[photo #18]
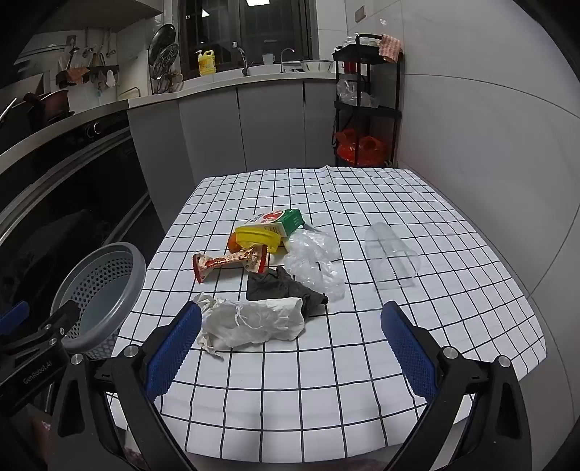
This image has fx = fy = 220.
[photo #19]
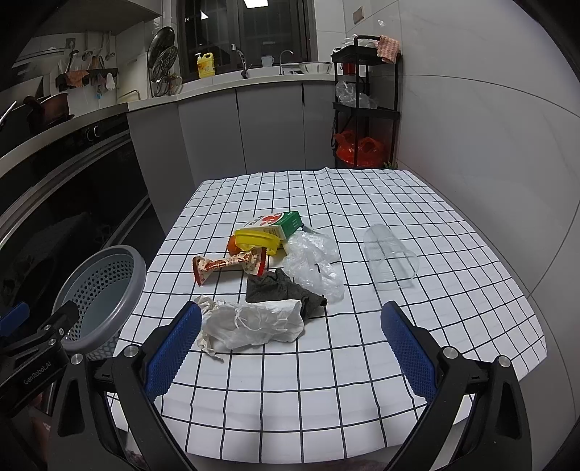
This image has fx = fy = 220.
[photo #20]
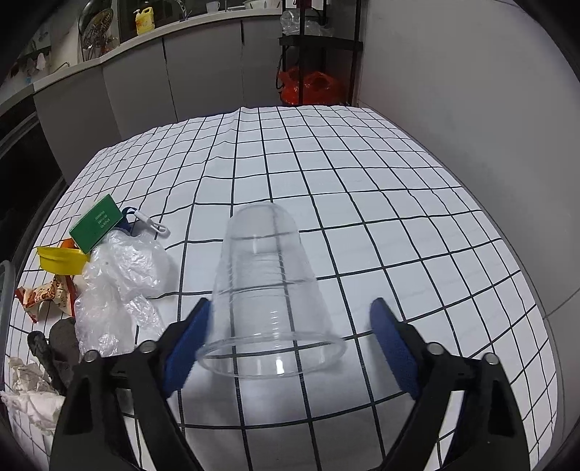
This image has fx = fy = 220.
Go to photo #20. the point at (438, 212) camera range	206 mm
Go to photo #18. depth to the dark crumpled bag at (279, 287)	261 mm
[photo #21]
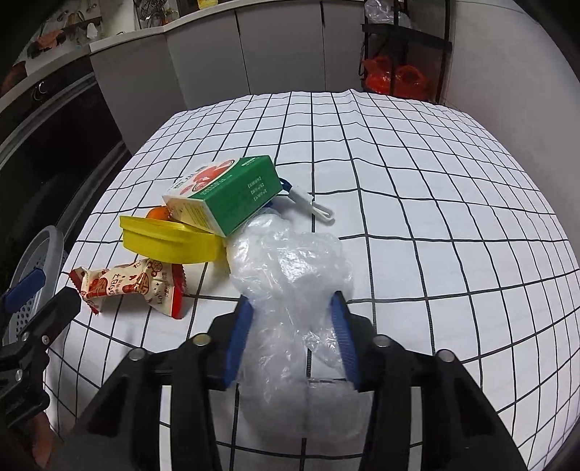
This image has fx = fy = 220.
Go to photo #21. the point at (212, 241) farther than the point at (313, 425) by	33 mm
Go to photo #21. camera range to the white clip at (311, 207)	159 mm
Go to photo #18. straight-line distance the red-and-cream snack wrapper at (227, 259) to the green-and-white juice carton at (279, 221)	96 mm
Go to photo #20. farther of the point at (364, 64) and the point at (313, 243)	The point at (364, 64)
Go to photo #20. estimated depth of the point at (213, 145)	292 mm
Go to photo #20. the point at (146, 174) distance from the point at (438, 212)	381 mm
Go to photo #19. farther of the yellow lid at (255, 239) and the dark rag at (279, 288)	The yellow lid
